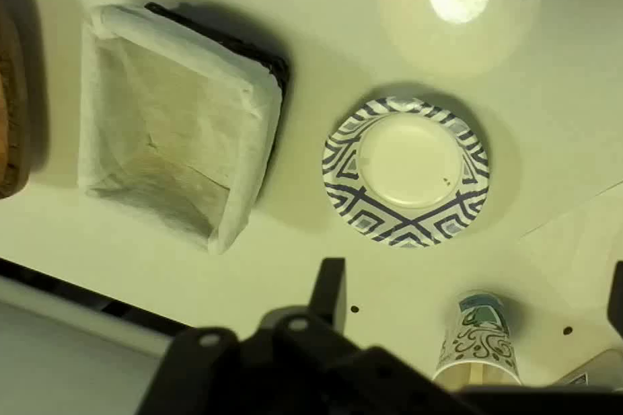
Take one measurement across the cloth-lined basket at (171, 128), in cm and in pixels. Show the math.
Physical span ≈ 16.0 cm
Edge pixels: (81, 83), (267, 164)
Span in pixels = √((267 − 81)² + (164 − 83)²) = 203 px
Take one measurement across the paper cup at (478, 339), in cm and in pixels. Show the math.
Physical span ≈ 7.1 cm
Edge pixels: (443, 342), (513, 337)
Span in pixels = √((513 − 443)² + (342 − 337)²) = 70 px
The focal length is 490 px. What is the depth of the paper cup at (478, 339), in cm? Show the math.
Depth = focal length × physical span ÷ span in pixels = 490 × 7.1 ÷ 70 = 49.7 cm
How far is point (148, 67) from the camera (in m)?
0.43
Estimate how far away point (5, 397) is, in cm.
60.6
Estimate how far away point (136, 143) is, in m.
0.48
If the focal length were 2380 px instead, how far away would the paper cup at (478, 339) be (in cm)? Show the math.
Depth = focal length × physical span ÷ span in pixels = 2380 × 7.1 ÷ 70 = 241.4 cm
